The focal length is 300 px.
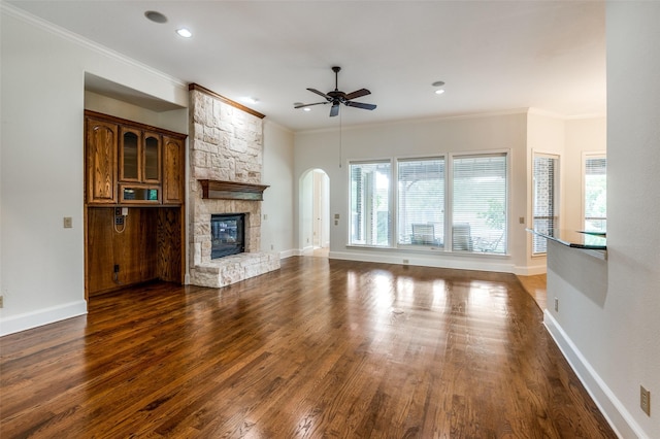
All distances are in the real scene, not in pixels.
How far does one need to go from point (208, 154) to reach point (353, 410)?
15.1ft

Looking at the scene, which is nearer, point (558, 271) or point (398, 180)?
point (558, 271)

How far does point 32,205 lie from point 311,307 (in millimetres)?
3273

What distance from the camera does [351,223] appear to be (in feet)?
24.6

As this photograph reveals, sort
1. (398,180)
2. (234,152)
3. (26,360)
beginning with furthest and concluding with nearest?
(398,180)
(234,152)
(26,360)

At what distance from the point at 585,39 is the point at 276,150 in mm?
5707

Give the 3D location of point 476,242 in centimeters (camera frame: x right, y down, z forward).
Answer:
(309, 49, 636)

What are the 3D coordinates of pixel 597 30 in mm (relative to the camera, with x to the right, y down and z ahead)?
(2874, -2032, 3252)

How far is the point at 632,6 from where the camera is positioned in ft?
5.89

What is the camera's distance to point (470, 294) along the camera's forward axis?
4.57 meters

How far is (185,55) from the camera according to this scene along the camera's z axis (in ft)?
12.8

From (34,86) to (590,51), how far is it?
6.36 m

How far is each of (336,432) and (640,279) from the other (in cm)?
186

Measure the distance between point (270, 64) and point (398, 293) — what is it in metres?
3.76

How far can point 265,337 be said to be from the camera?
304 centimetres

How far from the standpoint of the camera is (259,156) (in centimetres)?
645

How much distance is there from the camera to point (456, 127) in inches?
253

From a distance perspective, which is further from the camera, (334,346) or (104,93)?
(104,93)

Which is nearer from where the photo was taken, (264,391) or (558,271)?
(264,391)

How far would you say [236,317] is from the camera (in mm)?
3553

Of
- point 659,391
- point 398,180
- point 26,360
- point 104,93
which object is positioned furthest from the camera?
point 398,180

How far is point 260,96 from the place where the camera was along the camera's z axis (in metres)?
5.37

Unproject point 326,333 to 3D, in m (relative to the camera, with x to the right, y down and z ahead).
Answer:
(-0.04, 1.18, 3.13)
